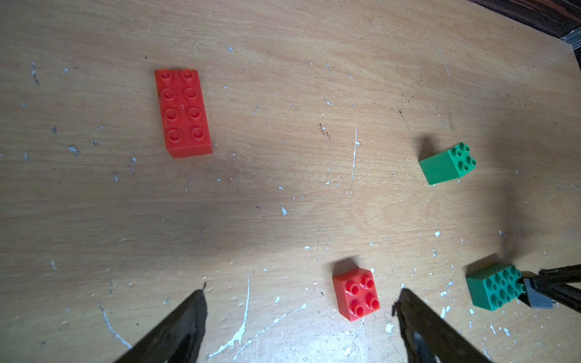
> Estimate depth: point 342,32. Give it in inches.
10.4
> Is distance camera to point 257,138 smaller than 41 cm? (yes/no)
yes
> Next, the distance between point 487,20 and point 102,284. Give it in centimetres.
67.8
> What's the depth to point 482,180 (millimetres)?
296
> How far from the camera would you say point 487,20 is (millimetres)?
399
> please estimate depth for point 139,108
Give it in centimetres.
17.0
